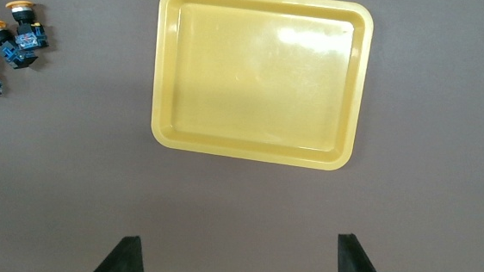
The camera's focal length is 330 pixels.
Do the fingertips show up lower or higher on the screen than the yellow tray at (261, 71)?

Lower.

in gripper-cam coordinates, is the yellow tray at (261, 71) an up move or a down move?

Up.

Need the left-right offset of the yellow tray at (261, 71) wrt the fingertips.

Right 13 millimetres.

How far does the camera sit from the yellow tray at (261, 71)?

549 millimetres.

